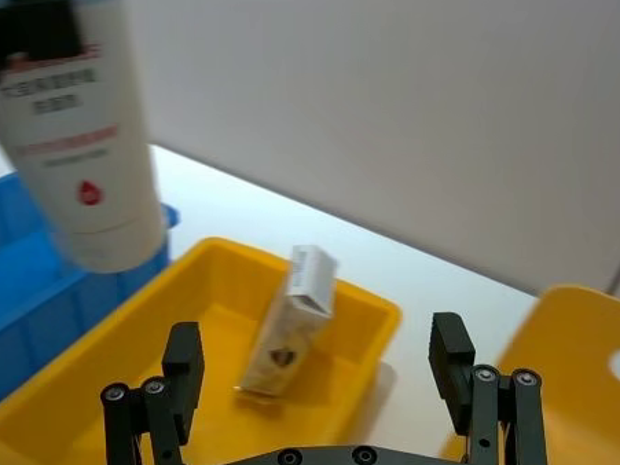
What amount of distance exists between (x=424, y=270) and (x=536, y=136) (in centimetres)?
17.2

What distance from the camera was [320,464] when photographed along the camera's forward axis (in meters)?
0.115

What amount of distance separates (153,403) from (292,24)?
48.9 cm

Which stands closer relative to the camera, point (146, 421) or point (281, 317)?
point (146, 421)

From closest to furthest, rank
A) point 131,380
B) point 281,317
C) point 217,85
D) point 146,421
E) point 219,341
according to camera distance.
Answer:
point 146,421, point 281,317, point 131,380, point 219,341, point 217,85

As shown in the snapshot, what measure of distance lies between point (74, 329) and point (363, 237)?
32.1 centimetres

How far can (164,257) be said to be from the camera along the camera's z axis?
1.648ft

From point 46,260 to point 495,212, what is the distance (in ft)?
1.463

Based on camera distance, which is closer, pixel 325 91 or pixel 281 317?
pixel 281 317

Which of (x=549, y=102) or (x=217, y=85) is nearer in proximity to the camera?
(x=549, y=102)

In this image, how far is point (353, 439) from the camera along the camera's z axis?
395mm

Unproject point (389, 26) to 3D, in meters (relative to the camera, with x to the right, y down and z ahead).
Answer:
(0.073, -0.190, 0.508)

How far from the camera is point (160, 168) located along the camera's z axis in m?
0.699

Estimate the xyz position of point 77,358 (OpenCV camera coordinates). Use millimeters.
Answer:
(-150, 81, 340)

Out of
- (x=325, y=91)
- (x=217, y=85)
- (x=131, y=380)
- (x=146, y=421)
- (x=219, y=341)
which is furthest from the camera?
(x=217, y=85)

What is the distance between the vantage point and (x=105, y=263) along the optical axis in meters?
0.234

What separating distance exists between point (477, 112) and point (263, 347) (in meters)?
0.295

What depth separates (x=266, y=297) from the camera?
45.7 cm

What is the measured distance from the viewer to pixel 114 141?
19.6 centimetres

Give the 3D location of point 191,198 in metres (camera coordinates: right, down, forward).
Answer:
(-0.142, -0.040, 0.646)

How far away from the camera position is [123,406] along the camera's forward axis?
142 mm

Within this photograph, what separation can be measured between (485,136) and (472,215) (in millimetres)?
86

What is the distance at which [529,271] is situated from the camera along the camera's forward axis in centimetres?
55.8
